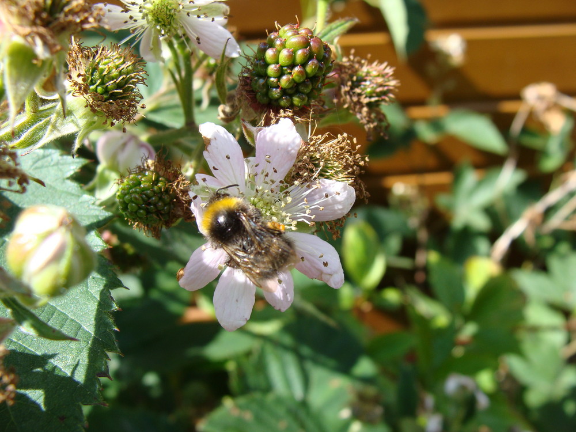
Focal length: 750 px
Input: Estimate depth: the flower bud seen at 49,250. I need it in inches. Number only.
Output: 3.7
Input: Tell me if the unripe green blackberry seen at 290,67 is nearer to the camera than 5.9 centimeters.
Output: no
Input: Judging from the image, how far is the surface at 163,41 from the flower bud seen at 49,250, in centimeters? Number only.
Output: 4.5
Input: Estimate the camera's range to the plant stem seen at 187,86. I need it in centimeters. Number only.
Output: 12.3
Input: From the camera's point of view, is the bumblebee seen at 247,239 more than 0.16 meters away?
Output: no
